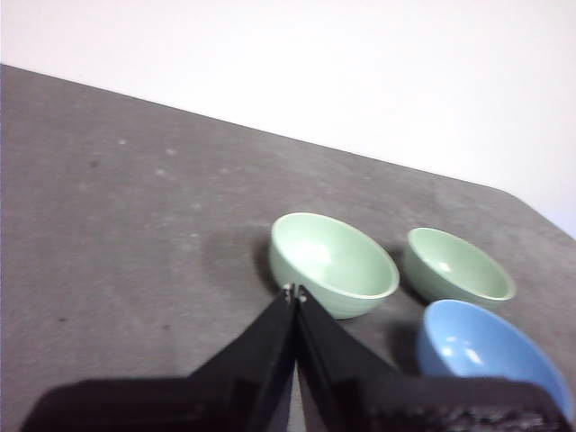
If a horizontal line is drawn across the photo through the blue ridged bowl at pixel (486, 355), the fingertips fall above it.
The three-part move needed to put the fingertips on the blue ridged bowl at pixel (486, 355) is 7.8 inches to the right, 8.4 inches down and 9.2 inches forward.
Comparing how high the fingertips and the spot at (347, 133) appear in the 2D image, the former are lower.
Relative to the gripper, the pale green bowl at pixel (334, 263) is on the right.
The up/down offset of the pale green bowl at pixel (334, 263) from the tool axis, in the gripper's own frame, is 5.6 inches down.
